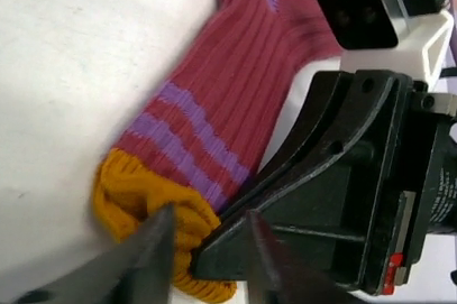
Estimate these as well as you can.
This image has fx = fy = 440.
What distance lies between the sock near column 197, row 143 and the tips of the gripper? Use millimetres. 52 mm.
